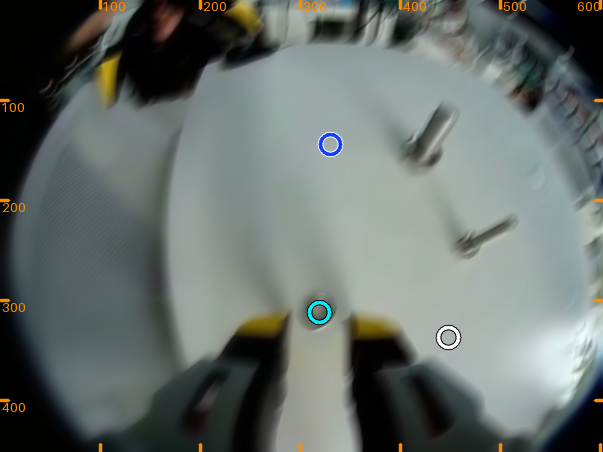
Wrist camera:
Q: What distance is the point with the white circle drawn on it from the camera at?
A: Around 111mm.
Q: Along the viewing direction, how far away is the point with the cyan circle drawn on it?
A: Around 123mm.
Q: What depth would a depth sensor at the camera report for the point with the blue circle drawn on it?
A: Around 172mm.
